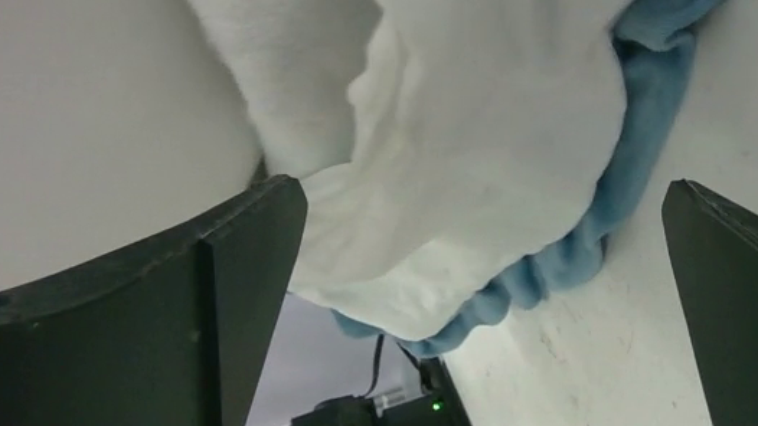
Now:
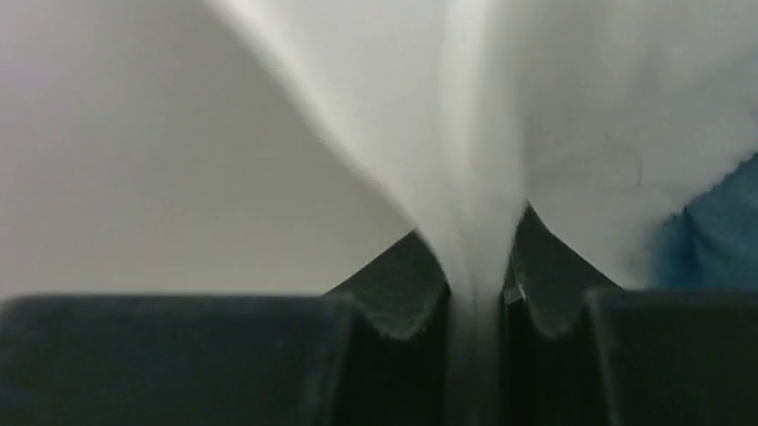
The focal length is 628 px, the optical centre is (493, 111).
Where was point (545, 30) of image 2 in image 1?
out of view
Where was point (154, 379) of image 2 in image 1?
on the gripper
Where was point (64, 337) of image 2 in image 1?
on the gripper
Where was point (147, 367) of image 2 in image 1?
on the gripper
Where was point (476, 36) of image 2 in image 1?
out of view
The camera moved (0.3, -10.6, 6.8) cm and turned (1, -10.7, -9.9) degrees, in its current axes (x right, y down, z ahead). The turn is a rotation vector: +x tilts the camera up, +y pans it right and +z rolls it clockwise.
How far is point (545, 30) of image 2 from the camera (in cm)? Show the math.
Same point in image 1: out of view, so can't triangulate
Depth by eye ≈ 12.4 cm
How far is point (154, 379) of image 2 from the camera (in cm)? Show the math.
Same point in image 1: it moves with the camera, so can't triangulate
Depth by eye ≈ 3.1 cm
